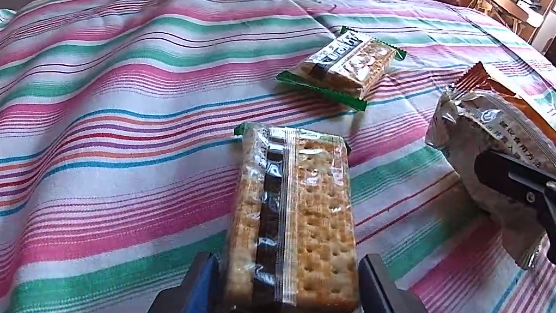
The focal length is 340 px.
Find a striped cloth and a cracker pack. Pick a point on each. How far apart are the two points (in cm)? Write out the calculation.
Striped cloth: at (77, 128), depth ~ 13.8 cm
Cracker pack: at (292, 216), depth ~ 12.7 cm
Difference across the image ~ 11.0 cm
Depth difference = 13.8 - 12.7 = 1.1 cm
Distance = sqrt(difference across the image**2 + depth difference**2) = sqrt(11.0**2 + 1.1**2) = 11.1 cm
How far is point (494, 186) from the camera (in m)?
0.14
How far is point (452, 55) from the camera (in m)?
0.34
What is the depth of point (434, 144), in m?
0.18
